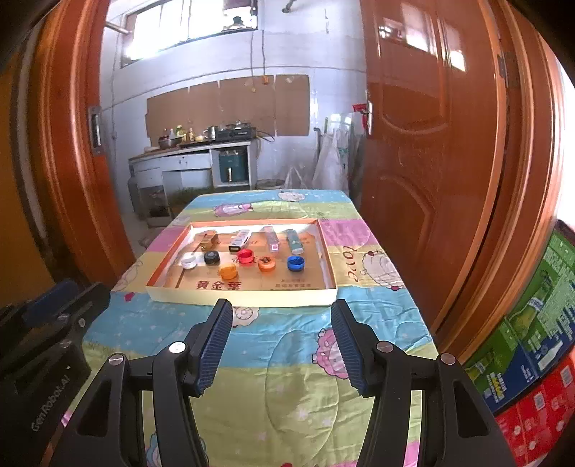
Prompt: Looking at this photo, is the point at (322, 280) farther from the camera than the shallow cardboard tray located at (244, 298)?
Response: Yes

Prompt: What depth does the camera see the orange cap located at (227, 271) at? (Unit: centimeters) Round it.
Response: About 37cm.

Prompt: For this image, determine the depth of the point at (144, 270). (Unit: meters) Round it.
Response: 0.39m.

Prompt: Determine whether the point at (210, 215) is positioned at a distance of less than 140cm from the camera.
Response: Yes

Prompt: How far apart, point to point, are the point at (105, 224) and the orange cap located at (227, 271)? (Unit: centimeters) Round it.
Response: approx 27cm

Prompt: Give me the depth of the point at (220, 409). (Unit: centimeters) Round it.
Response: Around 18cm.

